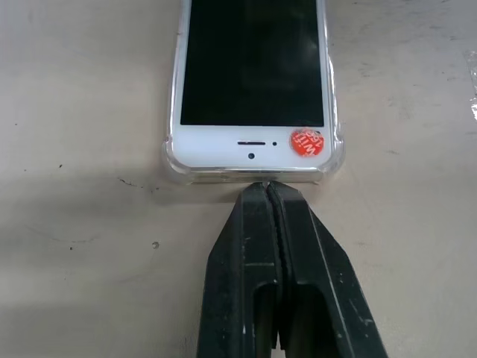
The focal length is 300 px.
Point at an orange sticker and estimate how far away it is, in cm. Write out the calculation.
Location: (307, 142)
Edge pixels: (291, 143), (323, 143)
Size in the image = 323 − 291 = 32 px
True size ≈ 1.1 cm
Depth = focal length × true size / size in the image = 300 × 1.1 / 32 = 10.3 cm
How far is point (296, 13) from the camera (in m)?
0.12
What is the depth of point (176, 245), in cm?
9.6
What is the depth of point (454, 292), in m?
0.09
